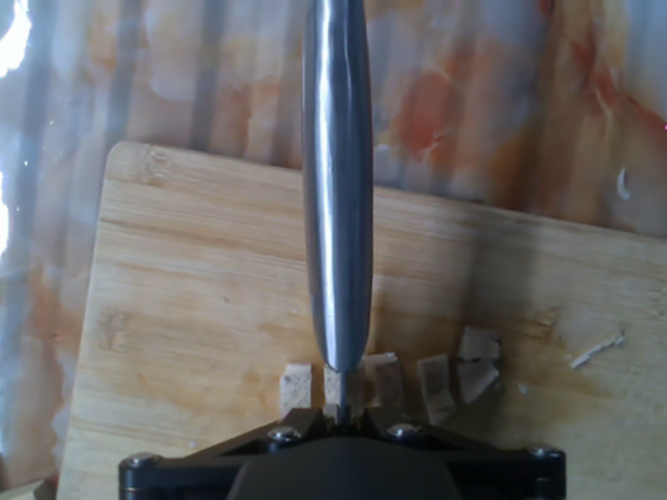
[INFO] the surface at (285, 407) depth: 28.4 centimeters
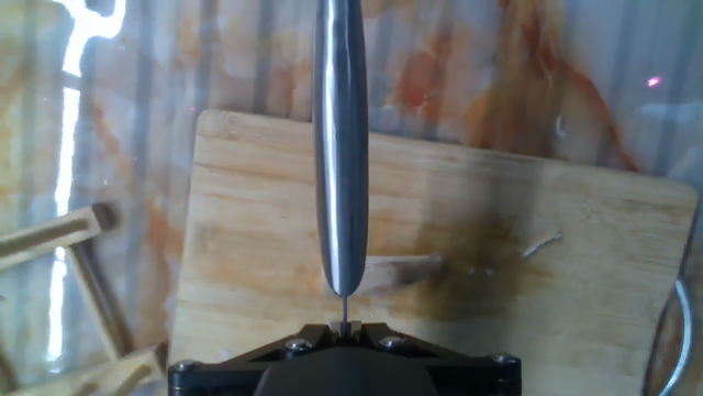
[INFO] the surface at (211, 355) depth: 35.2 centimeters
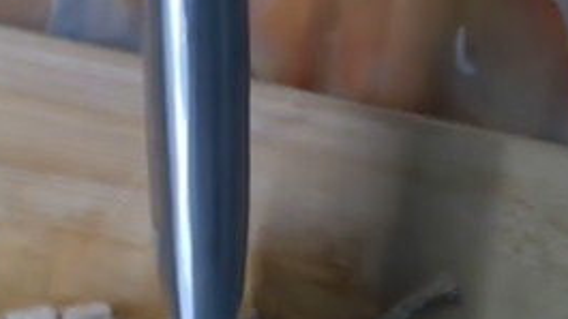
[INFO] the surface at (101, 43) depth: 30.5 centimeters
